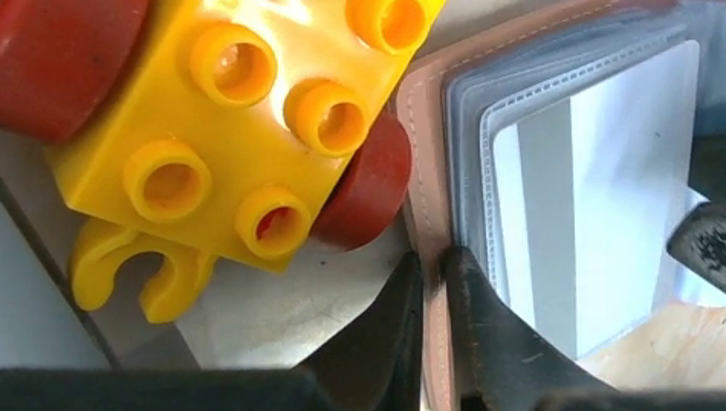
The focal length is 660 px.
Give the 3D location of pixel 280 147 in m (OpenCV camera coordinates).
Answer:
(-0.011, -0.008, 0.088)

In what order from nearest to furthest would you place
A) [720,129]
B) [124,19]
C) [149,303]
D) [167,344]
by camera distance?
[124,19]
[149,303]
[167,344]
[720,129]

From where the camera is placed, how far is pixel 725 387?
3.2 cm

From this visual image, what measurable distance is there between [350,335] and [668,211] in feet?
0.368

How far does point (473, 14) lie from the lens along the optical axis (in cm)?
13.2

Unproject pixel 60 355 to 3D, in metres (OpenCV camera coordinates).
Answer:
(-0.039, 0.019, 0.092)

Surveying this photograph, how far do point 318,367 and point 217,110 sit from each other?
0.111 ft

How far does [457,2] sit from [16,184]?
0.082 metres

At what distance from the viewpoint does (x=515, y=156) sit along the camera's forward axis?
138mm

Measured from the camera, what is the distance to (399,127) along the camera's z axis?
4.32 inches

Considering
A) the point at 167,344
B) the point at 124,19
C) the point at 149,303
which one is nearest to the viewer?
the point at 124,19

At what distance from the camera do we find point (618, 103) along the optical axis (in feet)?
0.467

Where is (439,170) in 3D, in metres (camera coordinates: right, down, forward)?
(0.016, -0.007, 0.138)

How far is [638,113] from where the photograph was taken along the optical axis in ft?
0.479

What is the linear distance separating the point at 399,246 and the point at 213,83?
80mm

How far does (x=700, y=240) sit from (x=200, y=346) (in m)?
0.101

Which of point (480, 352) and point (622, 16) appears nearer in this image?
point (480, 352)

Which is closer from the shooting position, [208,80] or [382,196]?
[208,80]

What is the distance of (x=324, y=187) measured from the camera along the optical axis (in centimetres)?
9.5

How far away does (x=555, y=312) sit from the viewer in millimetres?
170

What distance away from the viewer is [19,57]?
0.072 meters

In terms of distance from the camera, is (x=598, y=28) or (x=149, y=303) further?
(x=598, y=28)
